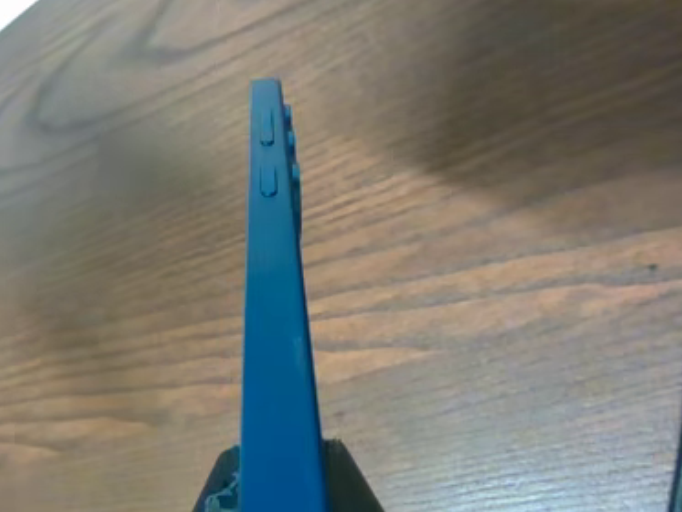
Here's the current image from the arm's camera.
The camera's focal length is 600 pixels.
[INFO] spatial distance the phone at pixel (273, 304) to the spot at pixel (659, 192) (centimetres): 21.8
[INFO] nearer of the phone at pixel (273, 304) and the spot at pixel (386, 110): phone at pixel (273, 304)
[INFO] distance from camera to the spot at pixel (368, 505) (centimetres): 7.4
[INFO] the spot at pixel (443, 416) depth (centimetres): 27.7
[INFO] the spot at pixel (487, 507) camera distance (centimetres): 26.2
